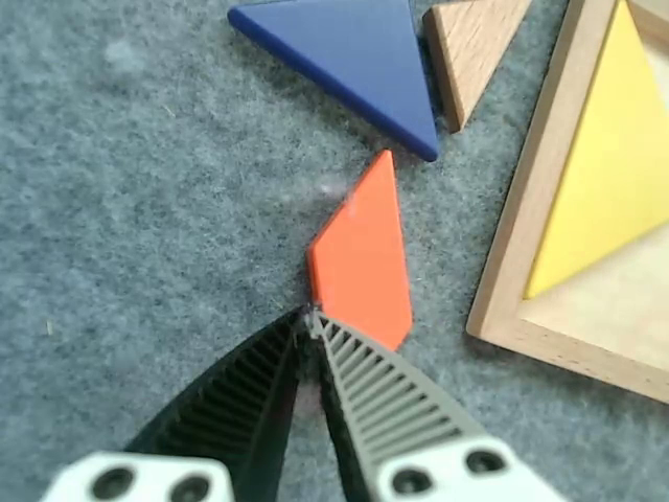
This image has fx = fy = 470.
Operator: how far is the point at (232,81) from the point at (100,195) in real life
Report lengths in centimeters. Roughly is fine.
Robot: Just about 4cm.
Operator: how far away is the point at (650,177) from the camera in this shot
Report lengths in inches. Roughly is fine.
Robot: About 6in from the camera.
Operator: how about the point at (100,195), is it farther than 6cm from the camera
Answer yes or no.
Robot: yes
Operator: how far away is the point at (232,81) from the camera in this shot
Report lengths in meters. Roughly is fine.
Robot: It's roughly 0.12m from the lens.
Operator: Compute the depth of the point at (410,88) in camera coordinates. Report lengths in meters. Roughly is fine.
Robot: Somewhere near 0.12m.
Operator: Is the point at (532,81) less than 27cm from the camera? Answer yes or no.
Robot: yes
